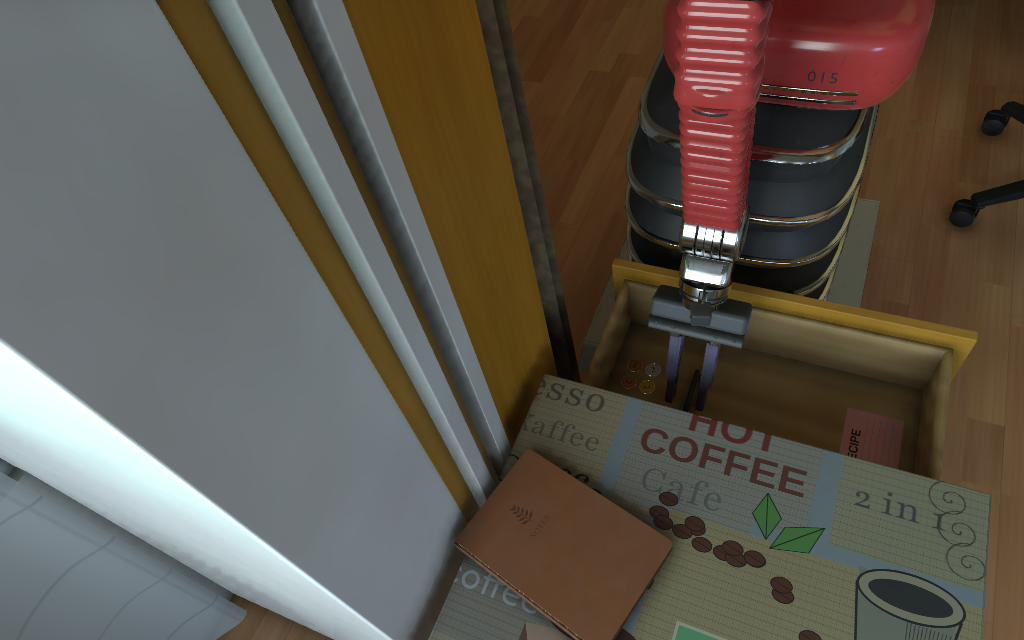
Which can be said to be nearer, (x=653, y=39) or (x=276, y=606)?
(x=276, y=606)

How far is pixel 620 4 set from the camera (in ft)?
8.021

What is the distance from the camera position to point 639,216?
3.894ft

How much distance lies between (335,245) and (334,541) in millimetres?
264

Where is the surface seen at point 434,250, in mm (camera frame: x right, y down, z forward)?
(-68, -61, 639)

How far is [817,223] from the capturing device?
42.79 inches

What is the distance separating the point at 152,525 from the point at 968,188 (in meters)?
1.860

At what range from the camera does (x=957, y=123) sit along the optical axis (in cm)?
188.2

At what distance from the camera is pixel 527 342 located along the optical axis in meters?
0.983

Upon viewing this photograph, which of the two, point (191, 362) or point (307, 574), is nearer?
point (191, 362)

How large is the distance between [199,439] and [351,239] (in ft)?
0.563

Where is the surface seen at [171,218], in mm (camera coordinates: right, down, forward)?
(-183, -55, 390)

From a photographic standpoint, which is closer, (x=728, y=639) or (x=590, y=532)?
(x=728, y=639)

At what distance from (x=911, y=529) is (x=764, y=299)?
374 millimetres

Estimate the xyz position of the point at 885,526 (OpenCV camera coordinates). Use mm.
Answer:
(417, 230, 809)

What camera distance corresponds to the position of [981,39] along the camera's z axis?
205.2 centimetres

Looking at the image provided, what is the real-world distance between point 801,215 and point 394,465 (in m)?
0.691

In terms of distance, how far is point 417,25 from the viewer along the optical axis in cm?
56.7

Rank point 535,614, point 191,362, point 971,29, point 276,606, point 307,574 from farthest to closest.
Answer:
point 971,29 → point 276,606 → point 535,614 → point 307,574 → point 191,362

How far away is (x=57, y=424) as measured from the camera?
1.648 feet

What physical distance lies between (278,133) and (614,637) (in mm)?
625

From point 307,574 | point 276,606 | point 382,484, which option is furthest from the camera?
point 276,606

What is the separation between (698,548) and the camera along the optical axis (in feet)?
2.719
